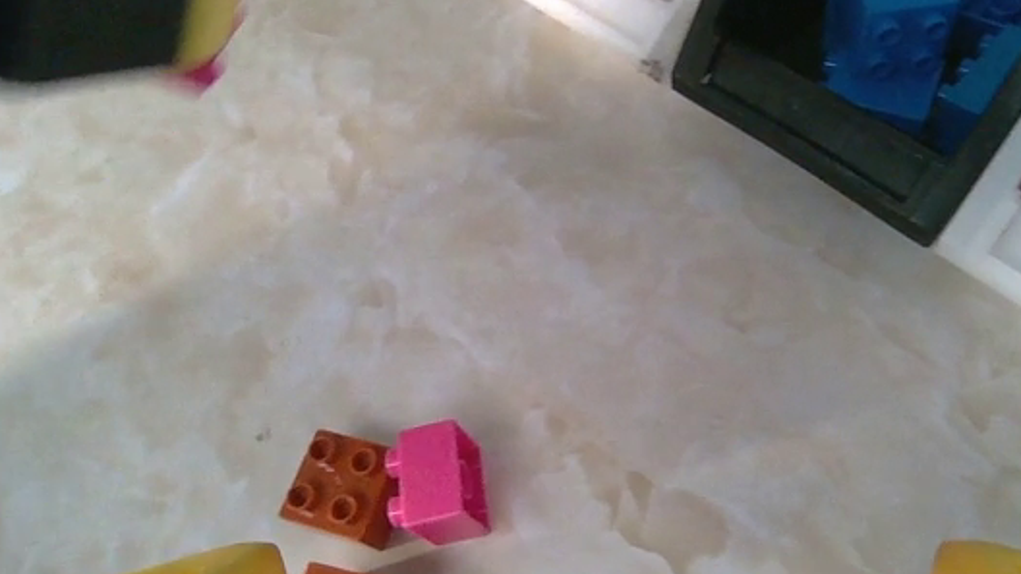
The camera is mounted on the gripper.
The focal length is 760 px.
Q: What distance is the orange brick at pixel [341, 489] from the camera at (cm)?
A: 25.1
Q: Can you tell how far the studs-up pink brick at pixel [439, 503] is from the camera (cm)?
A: 23.3
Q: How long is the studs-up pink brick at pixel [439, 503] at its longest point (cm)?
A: 4.0
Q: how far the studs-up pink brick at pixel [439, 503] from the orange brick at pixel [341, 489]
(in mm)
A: 41
